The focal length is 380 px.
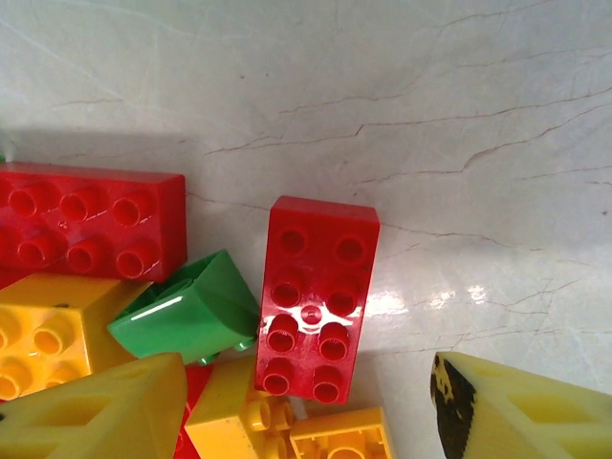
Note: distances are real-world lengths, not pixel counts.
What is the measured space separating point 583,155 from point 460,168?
36 mm

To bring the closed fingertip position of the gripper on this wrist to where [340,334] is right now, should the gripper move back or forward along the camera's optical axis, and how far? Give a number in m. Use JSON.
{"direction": "forward", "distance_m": 0.021}

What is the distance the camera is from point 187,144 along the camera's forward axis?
0.123 m

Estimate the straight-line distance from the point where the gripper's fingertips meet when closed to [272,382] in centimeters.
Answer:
3.5

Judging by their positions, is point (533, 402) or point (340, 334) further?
point (340, 334)

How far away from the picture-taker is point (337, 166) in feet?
0.395

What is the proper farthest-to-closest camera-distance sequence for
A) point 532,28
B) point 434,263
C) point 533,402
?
point 434,263, point 532,28, point 533,402

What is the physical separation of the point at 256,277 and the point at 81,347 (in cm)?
5.7

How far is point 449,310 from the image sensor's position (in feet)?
0.429

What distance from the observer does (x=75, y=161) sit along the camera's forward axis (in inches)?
5.08

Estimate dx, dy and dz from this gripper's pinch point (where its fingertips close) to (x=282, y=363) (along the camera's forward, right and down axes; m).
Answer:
(0.027, -0.008, 0.007)

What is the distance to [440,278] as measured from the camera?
0.128 metres

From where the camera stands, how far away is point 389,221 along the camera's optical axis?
0.124 meters

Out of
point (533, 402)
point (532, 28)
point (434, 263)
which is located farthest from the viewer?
point (434, 263)

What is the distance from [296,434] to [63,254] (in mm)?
98

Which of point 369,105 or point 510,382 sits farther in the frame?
point 369,105

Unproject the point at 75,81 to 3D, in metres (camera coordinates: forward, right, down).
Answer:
(0.121, -0.074, -0.048)

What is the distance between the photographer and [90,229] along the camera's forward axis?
0.115 meters

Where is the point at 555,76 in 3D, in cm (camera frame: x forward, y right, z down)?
(10.6, 7.3, -4.4)

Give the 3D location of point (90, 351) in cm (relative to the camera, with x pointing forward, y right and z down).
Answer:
(10.7, -6.0, 3.5)

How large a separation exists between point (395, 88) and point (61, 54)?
0.347 feet

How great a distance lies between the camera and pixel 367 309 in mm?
134

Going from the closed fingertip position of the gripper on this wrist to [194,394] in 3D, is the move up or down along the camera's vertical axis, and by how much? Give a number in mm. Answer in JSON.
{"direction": "down", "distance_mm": 22}

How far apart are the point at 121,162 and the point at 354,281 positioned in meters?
0.087

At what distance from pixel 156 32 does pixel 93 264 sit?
0.242 ft

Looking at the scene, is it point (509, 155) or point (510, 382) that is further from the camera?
point (509, 155)

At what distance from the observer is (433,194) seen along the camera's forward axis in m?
0.120
